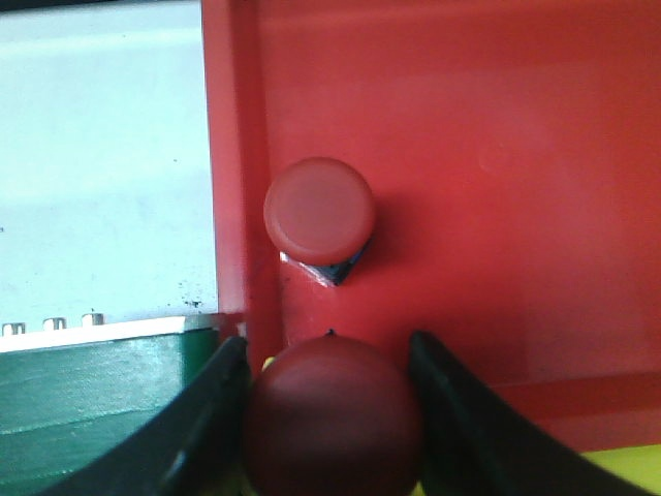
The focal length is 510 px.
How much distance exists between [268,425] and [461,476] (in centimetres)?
3.4

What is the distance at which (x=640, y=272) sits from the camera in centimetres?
24.2

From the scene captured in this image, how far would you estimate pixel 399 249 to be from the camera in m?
0.247

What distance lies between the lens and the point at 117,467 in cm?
6.7

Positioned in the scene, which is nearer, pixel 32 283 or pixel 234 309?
pixel 234 309

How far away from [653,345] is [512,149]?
0.363 ft

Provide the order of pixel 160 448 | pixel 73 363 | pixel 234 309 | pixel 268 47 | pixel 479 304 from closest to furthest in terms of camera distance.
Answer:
pixel 160 448 → pixel 73 363 → pixel 234 309 → pixel 479 304 → pixel 268 47

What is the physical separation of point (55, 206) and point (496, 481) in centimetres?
25.1

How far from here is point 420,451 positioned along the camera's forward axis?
94 mm

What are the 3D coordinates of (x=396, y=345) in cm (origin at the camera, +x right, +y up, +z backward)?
(3.2, -5.1, -23.6)

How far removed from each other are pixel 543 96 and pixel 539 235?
7.2 centimetres

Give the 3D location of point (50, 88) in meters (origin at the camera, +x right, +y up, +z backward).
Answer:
(-0.145, 0.077, -0.268)

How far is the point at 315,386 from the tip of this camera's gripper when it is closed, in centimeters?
2.5

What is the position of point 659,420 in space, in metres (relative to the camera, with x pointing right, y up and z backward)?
(0.128, -0.071, -0.198)

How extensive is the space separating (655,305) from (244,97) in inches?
8.43

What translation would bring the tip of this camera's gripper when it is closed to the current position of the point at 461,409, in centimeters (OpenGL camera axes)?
(1.8, 0.4, 3.5)

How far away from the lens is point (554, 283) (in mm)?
241

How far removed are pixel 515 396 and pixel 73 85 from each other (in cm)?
26.4

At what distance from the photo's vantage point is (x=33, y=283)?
0.247 meters

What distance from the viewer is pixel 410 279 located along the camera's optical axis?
0.799 ft

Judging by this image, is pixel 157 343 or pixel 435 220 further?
pixel 435 220

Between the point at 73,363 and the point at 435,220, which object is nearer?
the point at 73,363

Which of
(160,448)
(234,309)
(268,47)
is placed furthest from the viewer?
(268,47)

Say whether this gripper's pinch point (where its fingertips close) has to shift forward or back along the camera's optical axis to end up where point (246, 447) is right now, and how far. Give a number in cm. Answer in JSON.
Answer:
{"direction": "back", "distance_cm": 2.3}

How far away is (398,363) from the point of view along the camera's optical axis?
9.20 inches

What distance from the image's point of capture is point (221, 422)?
0.085 m

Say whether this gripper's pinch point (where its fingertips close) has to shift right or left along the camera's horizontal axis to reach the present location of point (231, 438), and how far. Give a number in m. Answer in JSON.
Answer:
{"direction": "left", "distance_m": 0.020}
